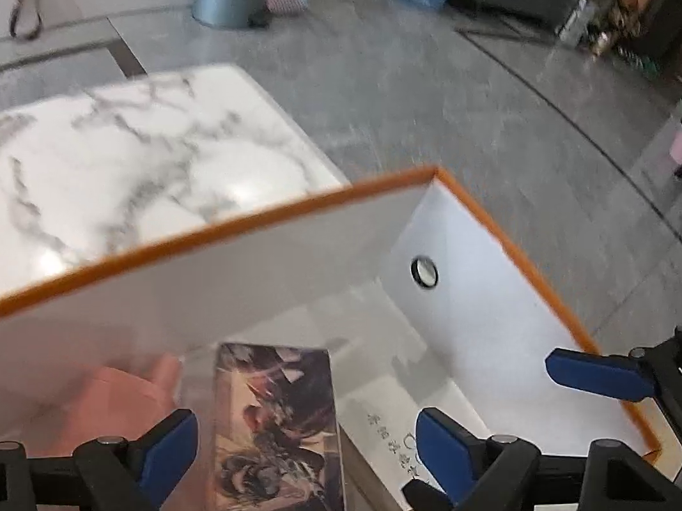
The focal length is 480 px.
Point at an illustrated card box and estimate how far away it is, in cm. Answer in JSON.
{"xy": [277, 475], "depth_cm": 18.9}
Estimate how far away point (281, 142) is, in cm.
42.4
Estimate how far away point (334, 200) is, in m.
0.232
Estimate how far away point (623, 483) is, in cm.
7.0
